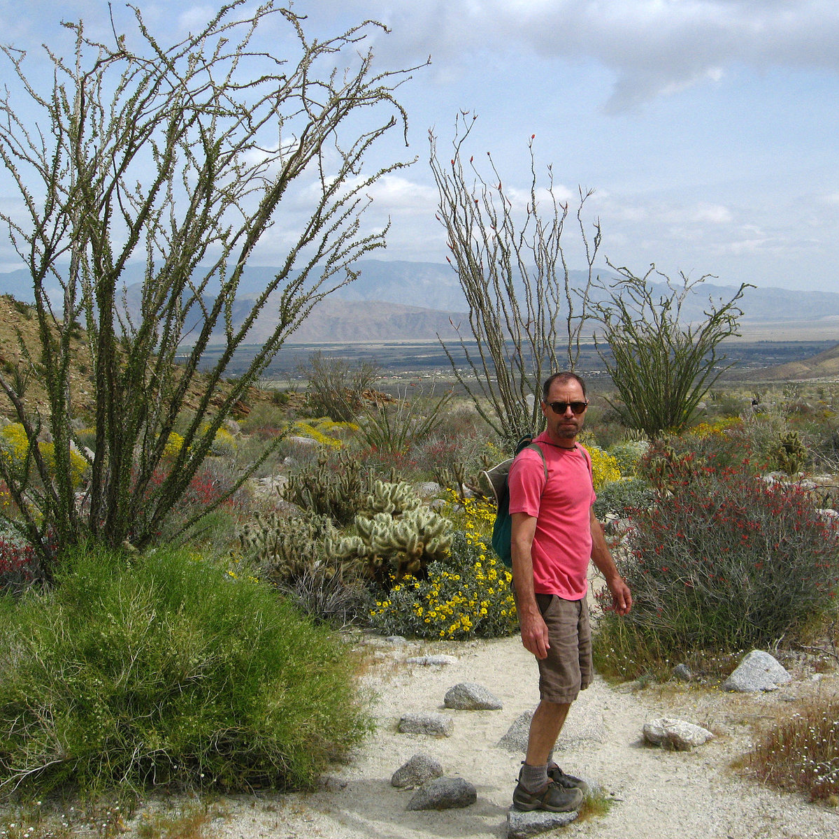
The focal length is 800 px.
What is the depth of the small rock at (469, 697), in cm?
453.9
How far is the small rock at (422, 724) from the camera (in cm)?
420.3
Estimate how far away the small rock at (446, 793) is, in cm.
338.5
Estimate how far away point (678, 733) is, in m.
3.889
